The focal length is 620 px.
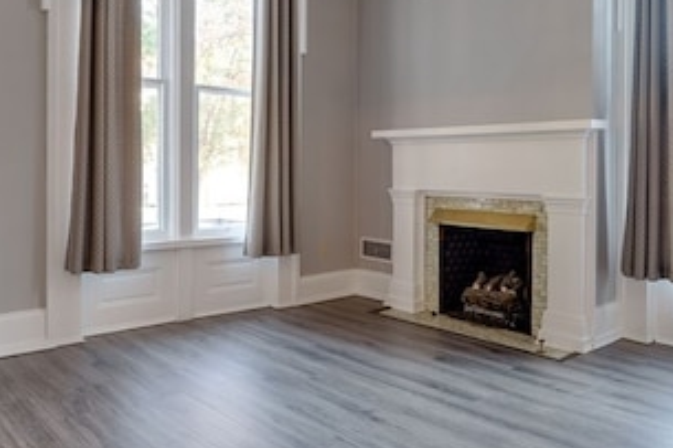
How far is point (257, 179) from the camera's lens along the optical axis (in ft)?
14.0

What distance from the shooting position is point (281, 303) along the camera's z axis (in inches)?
178

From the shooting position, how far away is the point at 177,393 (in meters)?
2.82

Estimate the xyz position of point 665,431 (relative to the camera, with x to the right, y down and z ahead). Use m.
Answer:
(1.26, 0.78, 2.50)

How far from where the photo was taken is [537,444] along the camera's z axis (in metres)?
2.37

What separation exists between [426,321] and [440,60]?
179 cm

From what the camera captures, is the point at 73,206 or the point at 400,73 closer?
the point at 73,206

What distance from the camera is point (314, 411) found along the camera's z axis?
8.71 ft

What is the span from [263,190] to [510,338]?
6.04ft

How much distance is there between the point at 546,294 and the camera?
3.67m

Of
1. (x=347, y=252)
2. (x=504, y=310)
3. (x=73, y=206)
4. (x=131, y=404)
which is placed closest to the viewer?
(x=131, y=404)

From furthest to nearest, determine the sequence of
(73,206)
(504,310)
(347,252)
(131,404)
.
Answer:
(347,252) > (504,310) > (73,206) > (131,404)

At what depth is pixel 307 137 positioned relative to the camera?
15.3 ft

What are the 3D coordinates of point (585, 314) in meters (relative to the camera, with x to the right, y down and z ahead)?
(1.38, 0.48, 3.53)

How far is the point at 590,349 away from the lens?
3.52 meters

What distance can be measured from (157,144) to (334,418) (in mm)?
2203

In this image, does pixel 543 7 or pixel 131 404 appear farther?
pixel 543 7

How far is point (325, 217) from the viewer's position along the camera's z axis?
15.8ft

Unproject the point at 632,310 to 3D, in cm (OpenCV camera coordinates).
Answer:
(173, 49, 374)

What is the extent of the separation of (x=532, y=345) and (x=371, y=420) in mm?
1395

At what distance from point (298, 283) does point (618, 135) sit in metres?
2.38

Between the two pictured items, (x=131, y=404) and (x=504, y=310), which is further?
(x=504, y=310)

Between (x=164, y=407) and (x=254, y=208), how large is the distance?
1.82m
